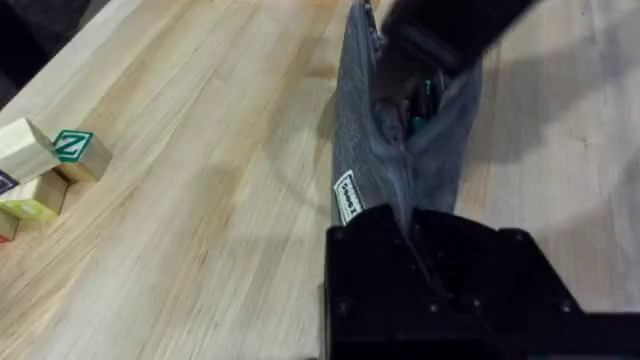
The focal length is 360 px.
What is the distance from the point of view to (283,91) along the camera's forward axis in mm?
353

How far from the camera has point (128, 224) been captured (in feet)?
0.933

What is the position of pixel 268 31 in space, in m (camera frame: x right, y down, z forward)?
(-0.053, -0.167, 0.400)

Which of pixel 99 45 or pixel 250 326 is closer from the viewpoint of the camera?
pixel 250 326

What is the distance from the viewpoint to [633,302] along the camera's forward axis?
0.793 feet

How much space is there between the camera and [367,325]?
0.100m

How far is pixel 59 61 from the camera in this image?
0.387 m

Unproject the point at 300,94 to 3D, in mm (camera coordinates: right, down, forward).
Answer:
(-16, -86, 349)

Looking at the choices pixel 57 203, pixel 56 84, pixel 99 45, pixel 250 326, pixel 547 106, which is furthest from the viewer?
pixel 99 45

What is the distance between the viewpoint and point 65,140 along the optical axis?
0.292 m

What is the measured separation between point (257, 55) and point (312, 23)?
0.076m

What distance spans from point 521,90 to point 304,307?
281 millimetres

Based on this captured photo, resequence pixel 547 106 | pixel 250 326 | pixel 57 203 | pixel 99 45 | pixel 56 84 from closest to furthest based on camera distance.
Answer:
pixel 250 326 < pixel 57 203 < pixel 547 106 < pixel 56 84 < pixel 99 45

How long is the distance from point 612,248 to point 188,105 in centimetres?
36.6

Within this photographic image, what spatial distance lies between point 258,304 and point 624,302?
0.802 ft

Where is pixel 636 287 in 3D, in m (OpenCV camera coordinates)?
(0.217, 0.070, 0.247)

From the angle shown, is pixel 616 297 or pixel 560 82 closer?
pixel 616 297

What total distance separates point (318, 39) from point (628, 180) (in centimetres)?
30.6

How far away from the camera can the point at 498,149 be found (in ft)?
1.013

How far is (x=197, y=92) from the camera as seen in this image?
35.6cm

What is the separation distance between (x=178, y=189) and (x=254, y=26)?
21.3cm

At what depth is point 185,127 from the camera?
33.3cm

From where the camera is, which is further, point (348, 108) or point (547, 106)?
point (547, 106)
